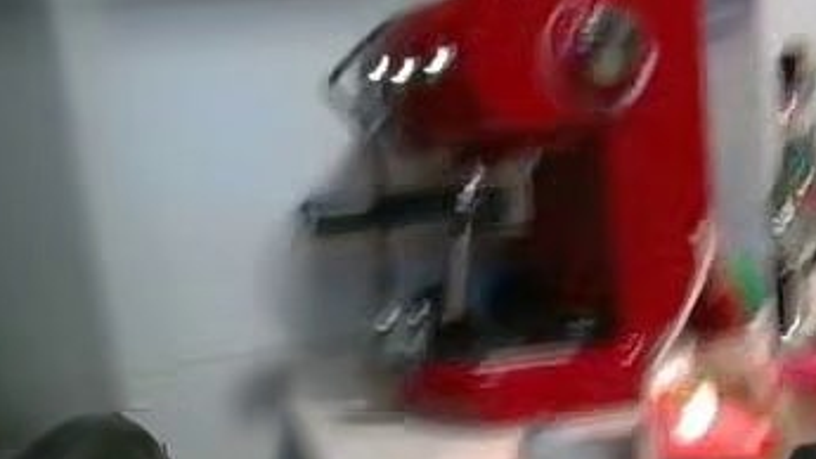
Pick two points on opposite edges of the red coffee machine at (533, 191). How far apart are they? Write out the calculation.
Physical size ≈ 26.6 cm
Opposite edges: (372, 193), (760, 190)
Size in the image = sqrt((760 - 372)^2 + (193 - 190)^2) = 388 px
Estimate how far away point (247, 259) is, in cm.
82.0
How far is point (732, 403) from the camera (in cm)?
44.4
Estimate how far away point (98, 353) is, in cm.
80.2
